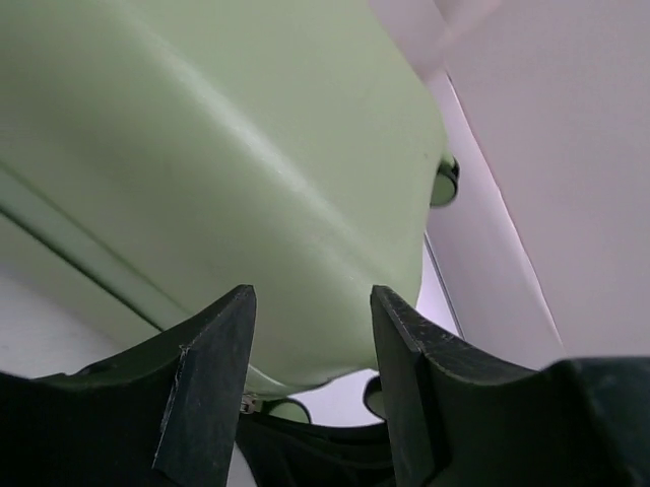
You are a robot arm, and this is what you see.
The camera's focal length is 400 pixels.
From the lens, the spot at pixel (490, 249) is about 0.815 m away.
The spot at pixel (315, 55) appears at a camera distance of 0.285 m.
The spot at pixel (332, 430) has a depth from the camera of 0.269 m.
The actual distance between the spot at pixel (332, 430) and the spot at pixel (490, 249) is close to 0.651 m.
